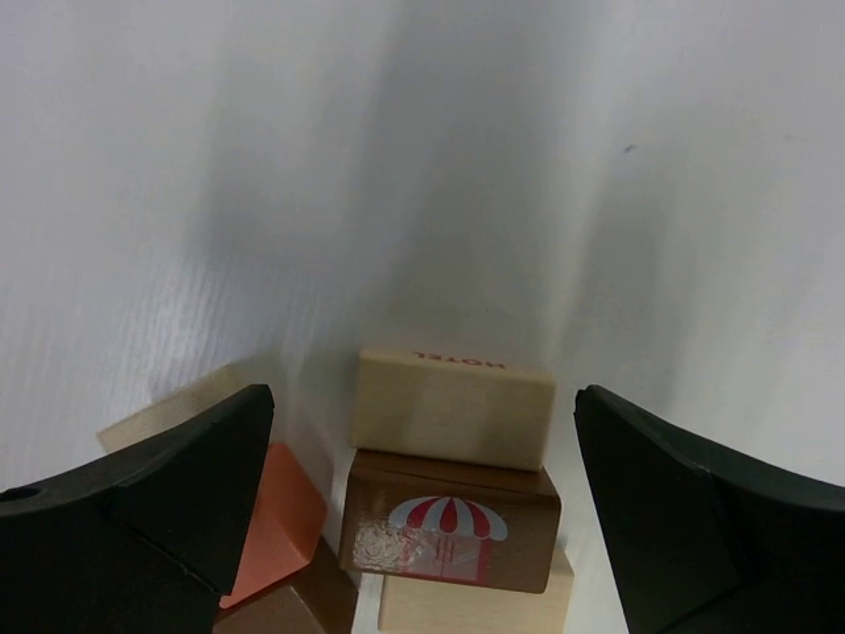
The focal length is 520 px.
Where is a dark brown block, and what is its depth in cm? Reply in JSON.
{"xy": [424, 518], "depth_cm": 14.2}
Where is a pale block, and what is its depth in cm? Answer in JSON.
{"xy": [424, 403], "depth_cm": 15.4}
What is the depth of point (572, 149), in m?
0.156
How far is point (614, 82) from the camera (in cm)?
15.3
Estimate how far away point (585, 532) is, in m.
0.174
